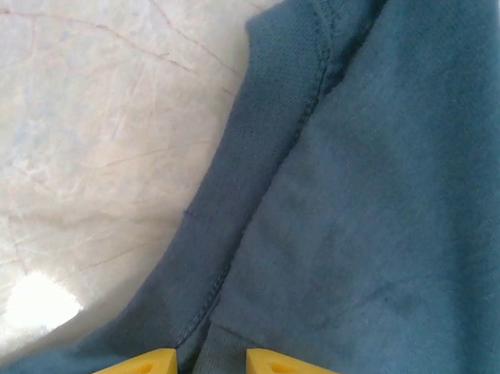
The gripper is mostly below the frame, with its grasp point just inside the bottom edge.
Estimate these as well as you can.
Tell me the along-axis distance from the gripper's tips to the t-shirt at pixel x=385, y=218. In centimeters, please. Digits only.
1.7
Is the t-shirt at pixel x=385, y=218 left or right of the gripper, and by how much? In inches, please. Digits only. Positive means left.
-1.7
